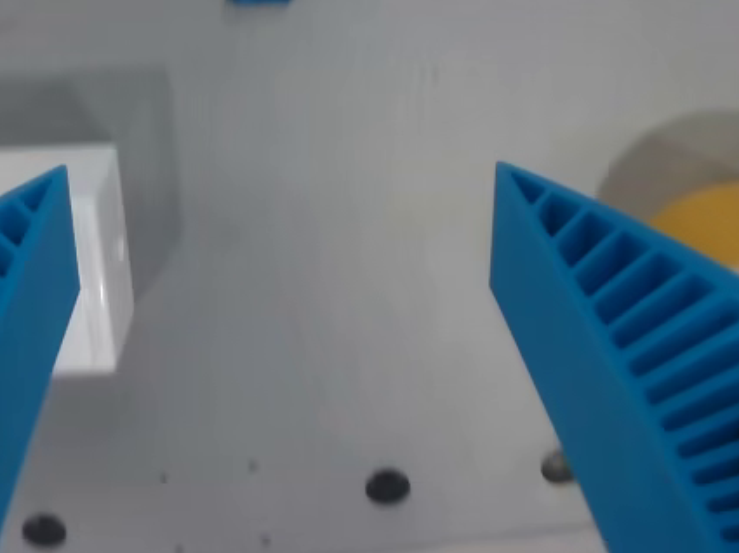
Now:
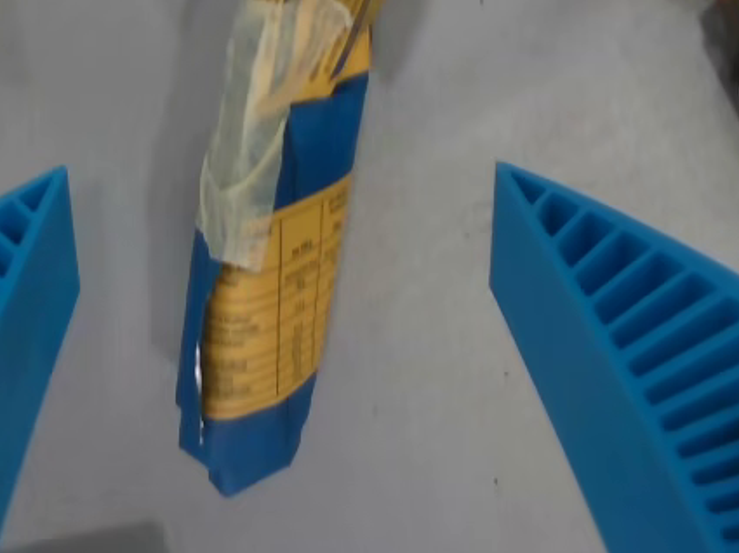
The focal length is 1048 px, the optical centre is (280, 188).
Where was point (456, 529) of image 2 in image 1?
[399, 115]
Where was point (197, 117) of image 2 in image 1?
out of view
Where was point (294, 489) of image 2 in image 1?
[280, 60]
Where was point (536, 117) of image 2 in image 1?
out of view
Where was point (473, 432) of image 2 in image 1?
[426, 30]
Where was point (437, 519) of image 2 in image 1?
[386, 104]
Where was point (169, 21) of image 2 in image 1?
out of view
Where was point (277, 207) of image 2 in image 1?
out of view
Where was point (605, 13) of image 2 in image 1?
out of view
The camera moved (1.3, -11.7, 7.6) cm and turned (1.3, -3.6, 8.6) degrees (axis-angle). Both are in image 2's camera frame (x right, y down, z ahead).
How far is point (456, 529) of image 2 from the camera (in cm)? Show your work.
Match in image 1: (399, 115)
Lens distortion: small
With the camera's turn undone = (399, 115) rotated by (-1.3, 3.6, -8.6) degrees = (455, 116)
Parallax in y = 116 - 529 = -413 px
Pixels from centre = 116 - 188 = -72 px
Depth = (focal length * move down - pixels from centre * move ahead) / parallax = (1048 * (-11.7) - (-72) * 7.6) / (-413) = (-12261.6 - (-547.2)) / (-413) = -11714.4 / (-413) = 28.4 cm
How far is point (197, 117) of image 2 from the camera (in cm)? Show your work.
Match in image 1: out of view, so can't triangulate
Estimated depth ≈ 24.3 cm
